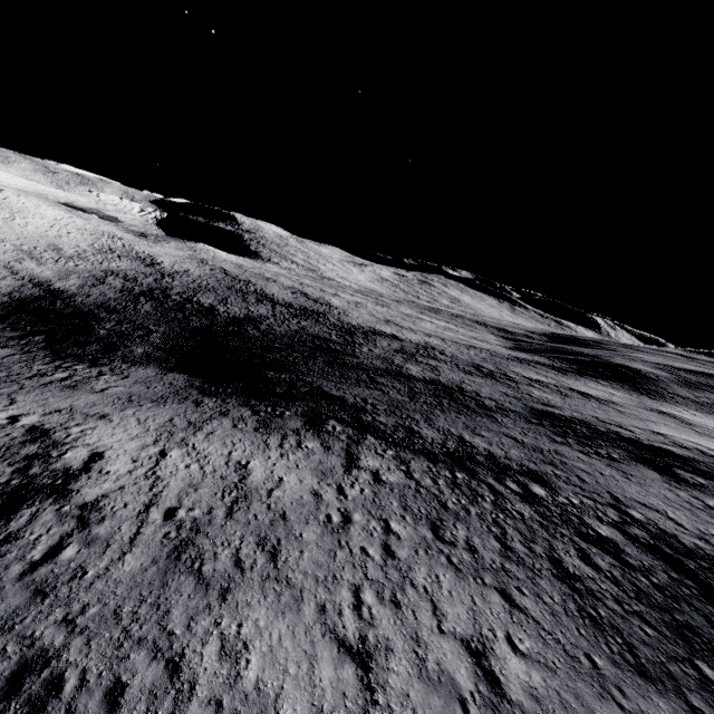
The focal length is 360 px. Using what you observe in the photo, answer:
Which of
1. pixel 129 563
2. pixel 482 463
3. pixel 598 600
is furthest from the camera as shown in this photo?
pixel 482 463

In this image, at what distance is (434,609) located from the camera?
34.8 ft

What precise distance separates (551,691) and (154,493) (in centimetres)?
1424

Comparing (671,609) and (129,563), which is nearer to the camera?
(129,563)

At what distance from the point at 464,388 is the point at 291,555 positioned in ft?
105

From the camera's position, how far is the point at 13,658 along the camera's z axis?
7449mm

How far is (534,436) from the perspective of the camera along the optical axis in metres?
28.0

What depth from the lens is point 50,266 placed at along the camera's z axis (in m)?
66.1

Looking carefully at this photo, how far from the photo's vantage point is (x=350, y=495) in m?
16.1

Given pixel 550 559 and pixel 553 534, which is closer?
pixel 550 559

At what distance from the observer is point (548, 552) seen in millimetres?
14258

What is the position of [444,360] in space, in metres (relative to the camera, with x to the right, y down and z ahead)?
(13.38, 0.60, 54.56)

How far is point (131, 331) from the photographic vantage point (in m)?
48.8

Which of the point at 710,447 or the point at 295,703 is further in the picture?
the point at 710,447

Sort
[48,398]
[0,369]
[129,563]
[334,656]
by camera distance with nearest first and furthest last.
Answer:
[334,656], [129,563], [48,398], [0,369]

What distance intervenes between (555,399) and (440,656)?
126ft

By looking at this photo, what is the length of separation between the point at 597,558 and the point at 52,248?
9740 cm

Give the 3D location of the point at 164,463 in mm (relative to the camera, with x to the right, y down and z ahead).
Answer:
(-9114, 5045, 16906)

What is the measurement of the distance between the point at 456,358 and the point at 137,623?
2150 inches

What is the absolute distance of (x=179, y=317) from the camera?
5850cm

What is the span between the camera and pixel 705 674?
9.91 metres

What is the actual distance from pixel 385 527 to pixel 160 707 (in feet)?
28.8

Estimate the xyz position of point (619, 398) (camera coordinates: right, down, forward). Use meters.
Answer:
(36.70, 5.84, 49.88)
